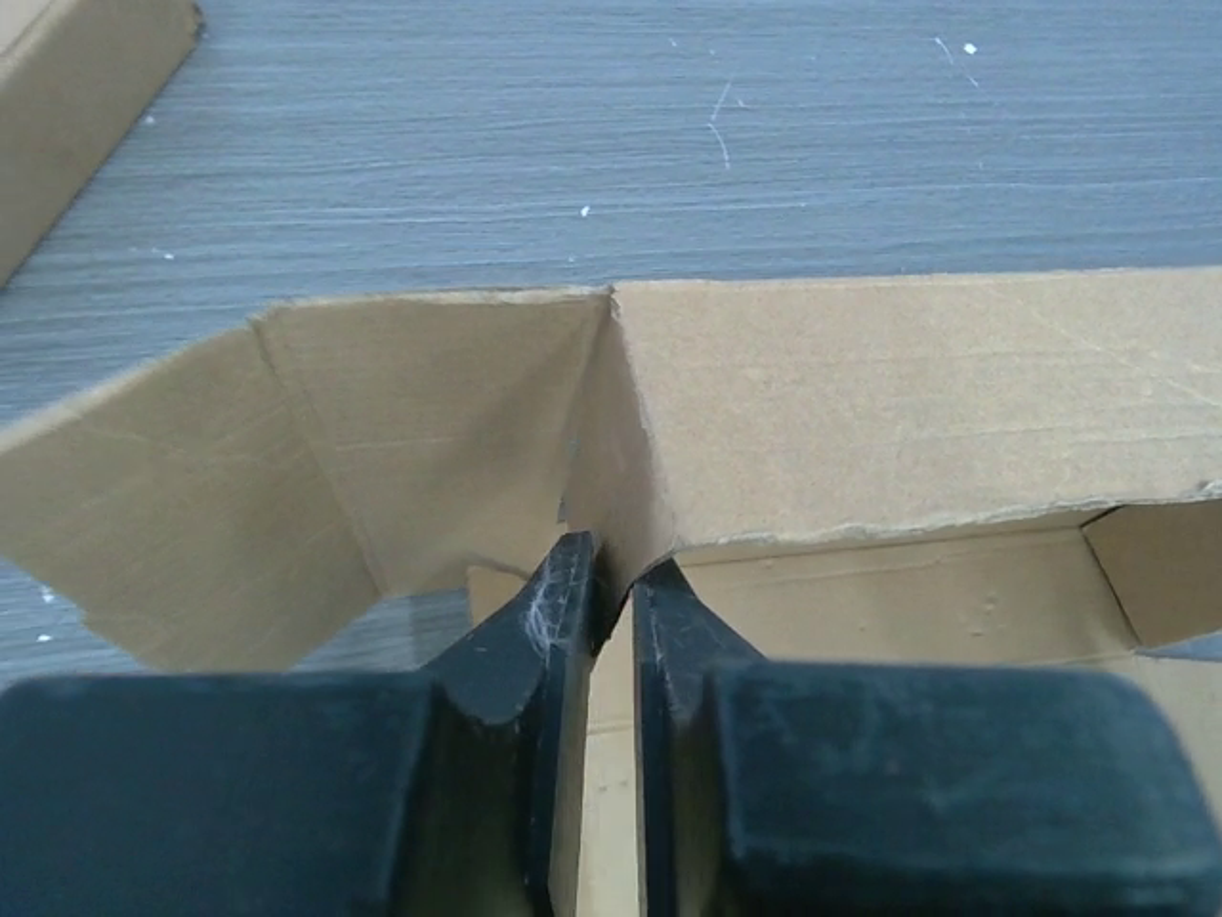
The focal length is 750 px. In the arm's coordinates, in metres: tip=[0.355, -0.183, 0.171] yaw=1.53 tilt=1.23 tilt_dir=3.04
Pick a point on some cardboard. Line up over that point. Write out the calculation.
Cardboard: at (83, 62)
Where the gripper would land: (601, 546)
Error right in the image ≈ -0.194 m
Error up in the image ≈ 0.211 m
Image right, in the arm's axes = (cos(yaw), sin(yaw)) = (cos(1.53), sin(1.53)) = (0.041, 0.999)
Image up, in the arm's axes = (-sin(yaw), cos(yaw)) = (-0.999, 0.041)
Move = error right · image right + error up · image up = -0.194 · (0.041, 0.999) + 0.211 · (-0.999, 0.041) = (-0.219, -0.185) m
Target = tip + move = (0.355, -0.183) + (-0.219, -0.185) = (0.136, -0.368) m
Distance to move = √((-0.219)² + (-0.185)²) = 0.287 m
Lined up before the move (within 0.02 m)? 0.287 ≥ 0.02, so no
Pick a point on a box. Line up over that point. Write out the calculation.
Box: at (940, 469)
Where the gripper would land: (601, 546)
Error right in the image ≈ 0.049 m
Error up in the image ≈ 0.006 m
Image right, in the arm's axes = (cos(yaw), sin(yaw)) = (cos(1.53), sin(1.53)) = (0.041, 0.999)
Image up, in the arm's axes = (-sin(yaw), cos(yaw)) = (-0.999, 0.041)
Move = error right · image right + error up · image up = 0.049 · (0.041, 0.999) + 0.006 · (-0.999, 0.041) = (-0.004, 0.049) m
Target = tip + move = (0.355, -0.183) + (-0.004, 0.049) = (0.351, -0.134) m
Distance to move = √((-0.004)² + 0.049²) = 0.049 m
Lined up before the move (within 0.02 m)? 0.049 ≥ 0.02, so no
